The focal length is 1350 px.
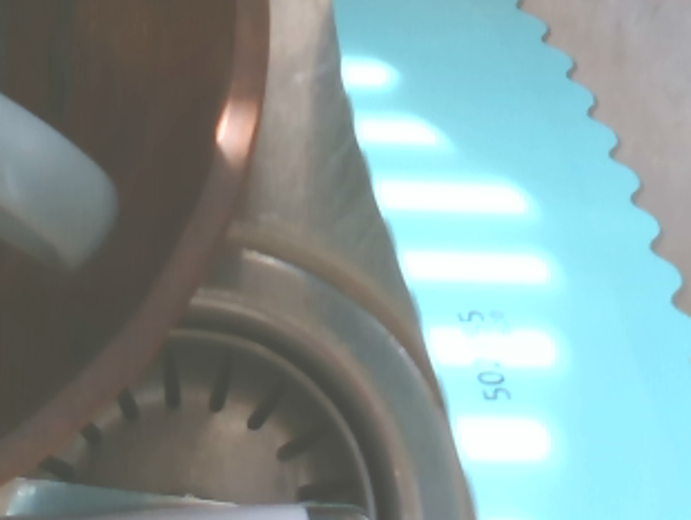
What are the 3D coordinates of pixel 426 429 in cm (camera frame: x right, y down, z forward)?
(1.6, 3.4, 27.4)

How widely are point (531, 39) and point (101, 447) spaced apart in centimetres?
12.2

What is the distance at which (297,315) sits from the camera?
0.275 m

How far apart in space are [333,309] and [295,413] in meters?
0.022

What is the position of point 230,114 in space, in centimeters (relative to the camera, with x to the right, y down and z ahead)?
(-1.8, -2.3, 21.6)

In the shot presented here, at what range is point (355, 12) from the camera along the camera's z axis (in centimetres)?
27.7

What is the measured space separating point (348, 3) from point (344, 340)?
7.0 cm

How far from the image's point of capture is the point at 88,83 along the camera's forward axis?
0.821ft

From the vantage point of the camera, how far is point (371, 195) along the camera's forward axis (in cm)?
28.0

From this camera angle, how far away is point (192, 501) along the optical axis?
270 millimetres

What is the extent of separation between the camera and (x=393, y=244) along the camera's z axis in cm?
27.8

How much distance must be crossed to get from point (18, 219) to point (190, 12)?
0.062 meters

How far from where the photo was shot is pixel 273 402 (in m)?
0.276

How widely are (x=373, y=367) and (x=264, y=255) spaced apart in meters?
0.032

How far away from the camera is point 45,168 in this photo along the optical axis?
18.8 cm

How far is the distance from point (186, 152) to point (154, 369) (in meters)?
0.065

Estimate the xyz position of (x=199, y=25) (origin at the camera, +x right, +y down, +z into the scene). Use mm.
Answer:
(-25, -41, 232)

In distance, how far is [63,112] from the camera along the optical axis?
25.0cm
